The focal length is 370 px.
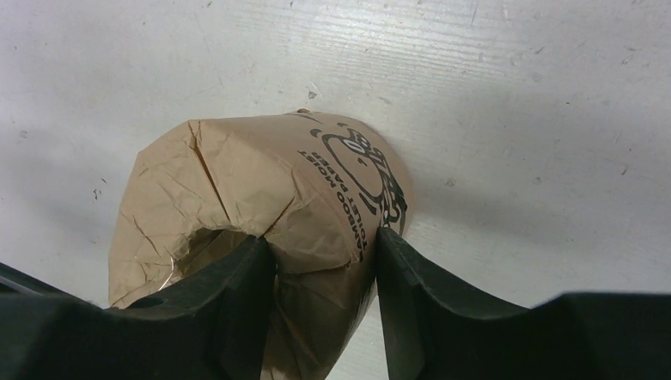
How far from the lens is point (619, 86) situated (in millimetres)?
173

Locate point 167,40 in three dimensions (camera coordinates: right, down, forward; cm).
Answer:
(-10.9, -9.7, 23.9)

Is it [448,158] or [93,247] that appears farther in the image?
[93,247]

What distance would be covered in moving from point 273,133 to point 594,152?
0.520 ft

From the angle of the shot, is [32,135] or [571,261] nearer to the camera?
[571,261]

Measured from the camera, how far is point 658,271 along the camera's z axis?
188mm

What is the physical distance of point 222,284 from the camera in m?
0.084

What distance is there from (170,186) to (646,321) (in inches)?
4.96

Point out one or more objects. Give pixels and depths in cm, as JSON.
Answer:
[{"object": "brown roll", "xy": [228, 177], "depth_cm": 12.0}]

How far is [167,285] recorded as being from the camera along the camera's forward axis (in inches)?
5.19

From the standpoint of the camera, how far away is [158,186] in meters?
0.127

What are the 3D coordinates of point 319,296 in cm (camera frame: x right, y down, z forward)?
(-0.5, 3.4, 11.9)

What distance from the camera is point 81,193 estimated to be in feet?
0.979

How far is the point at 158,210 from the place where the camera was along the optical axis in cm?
12.8

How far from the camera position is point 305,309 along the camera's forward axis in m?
0.121

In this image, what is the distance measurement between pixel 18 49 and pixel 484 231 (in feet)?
1.179

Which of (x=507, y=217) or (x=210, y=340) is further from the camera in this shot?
(x=507, y=217)

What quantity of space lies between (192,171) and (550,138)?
6.69 inches
